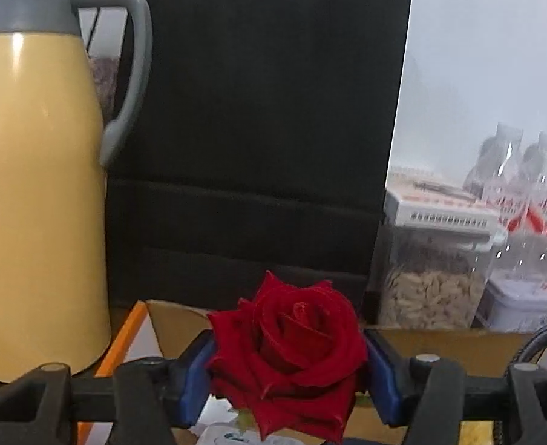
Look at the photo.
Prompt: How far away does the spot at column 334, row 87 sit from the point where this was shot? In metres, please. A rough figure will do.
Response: 0.37 m.

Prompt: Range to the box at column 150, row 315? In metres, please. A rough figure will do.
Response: 0.30 m.

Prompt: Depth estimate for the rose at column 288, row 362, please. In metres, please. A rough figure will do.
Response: 0.12 m.

